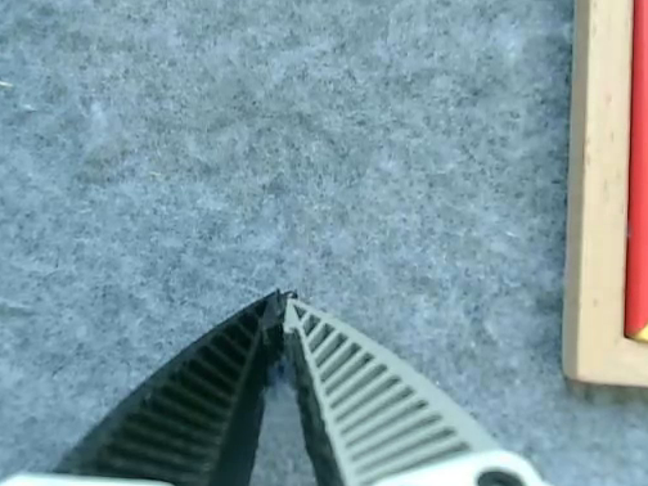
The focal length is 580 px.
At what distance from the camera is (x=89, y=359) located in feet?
0.44

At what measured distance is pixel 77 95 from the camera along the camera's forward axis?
0.14m

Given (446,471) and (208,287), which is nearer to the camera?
(446,471)

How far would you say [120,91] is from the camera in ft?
0.45

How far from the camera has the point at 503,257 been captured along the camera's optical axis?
0.13m

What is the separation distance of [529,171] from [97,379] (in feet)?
0.36

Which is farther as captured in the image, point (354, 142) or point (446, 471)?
point (354, 142)

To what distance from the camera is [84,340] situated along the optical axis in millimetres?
135

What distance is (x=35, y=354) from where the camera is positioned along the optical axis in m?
0.14

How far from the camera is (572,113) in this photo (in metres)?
0.13

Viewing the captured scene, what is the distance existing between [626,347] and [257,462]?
0.272 ft

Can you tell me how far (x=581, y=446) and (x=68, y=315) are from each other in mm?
119

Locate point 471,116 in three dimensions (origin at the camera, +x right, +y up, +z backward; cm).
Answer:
(3.4, 2.9, -13.4)

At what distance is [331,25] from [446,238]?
0.186 ft

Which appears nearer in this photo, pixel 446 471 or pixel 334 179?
pixel 446 471

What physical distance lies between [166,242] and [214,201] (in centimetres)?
1.5

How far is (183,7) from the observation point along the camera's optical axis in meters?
0.14

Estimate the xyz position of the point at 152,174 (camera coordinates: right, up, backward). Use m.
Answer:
(-0.040, 0.016, -0.136)

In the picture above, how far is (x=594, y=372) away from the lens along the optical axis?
12.2 cm

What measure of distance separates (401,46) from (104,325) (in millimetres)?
95

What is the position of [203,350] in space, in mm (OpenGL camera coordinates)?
(-23, -20, -109)
